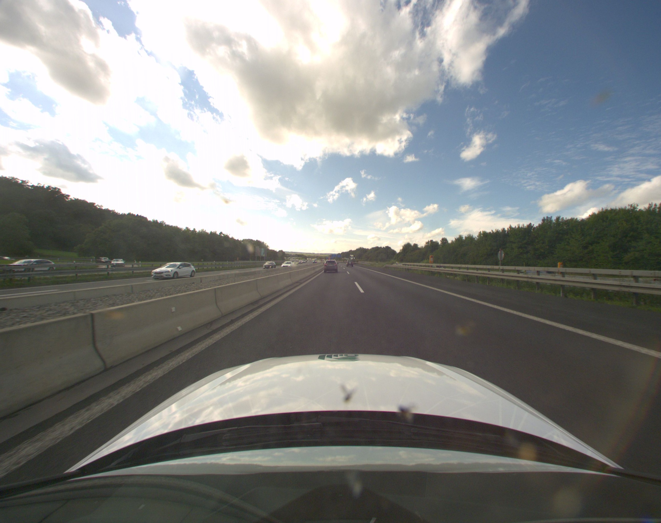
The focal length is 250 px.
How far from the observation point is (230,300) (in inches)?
315

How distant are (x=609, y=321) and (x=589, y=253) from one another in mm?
59297

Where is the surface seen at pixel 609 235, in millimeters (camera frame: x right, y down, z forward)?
(47851, -4281, 43210)

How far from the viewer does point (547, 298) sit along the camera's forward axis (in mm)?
9349

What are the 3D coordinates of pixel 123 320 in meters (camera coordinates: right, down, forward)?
(-3.50, 0.98, 4.09)

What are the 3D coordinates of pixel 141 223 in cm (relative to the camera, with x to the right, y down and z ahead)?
(-5484, -1008, 6997)

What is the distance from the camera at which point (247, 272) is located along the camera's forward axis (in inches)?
633

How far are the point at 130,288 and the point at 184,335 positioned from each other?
3352 millimetres

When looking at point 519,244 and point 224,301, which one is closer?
point 224,301

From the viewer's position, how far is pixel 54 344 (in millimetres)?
3158

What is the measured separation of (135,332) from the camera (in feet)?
14.3

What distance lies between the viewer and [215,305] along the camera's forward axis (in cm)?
710

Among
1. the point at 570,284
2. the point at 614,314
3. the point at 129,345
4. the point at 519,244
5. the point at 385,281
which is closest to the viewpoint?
the point at 129,345

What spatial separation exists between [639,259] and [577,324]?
177ft

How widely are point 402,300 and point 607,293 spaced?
26.0 ft

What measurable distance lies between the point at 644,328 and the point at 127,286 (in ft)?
41.2

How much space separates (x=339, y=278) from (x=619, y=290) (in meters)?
16.6

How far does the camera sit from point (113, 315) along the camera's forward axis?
13.0 feet

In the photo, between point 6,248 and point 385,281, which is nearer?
point 385,281

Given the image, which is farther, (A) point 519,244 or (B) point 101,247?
(B) point 101,247

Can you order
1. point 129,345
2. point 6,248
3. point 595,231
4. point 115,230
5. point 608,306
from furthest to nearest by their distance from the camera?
point 6,248, point 115,230, point 595,231, point 608,306, point 129,345

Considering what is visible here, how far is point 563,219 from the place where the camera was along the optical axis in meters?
50.9

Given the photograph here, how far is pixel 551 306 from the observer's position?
7.73 metres
